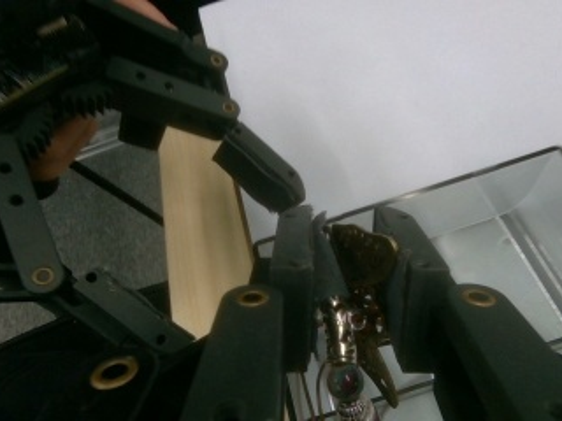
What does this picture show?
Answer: A black robotic gripper holds a shiny metallic trinket over a clear plastic container, with a second black gripper at the left and a white surface behind.
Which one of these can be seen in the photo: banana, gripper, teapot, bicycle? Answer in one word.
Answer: Gripper
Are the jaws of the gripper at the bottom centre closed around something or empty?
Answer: They are closed around a shiny, metallic-looking item.
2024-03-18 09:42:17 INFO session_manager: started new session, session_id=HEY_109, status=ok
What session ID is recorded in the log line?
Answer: The session ID in the log line is HEY_109.
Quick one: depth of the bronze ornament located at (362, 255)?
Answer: In camera coordinates, the bronze ornament located at (362, 255) has a depth of 90 mm.
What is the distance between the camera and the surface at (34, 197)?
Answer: Seen from the camera, the surface at (34, 197) lies at a depth of 113 mm.
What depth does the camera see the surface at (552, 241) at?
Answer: As far as I can tell, the surface at (552, 241) is 155 mm from the camera.
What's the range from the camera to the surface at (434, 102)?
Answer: The surface at (434, 102) lies at roughly 215 mm from the camera.
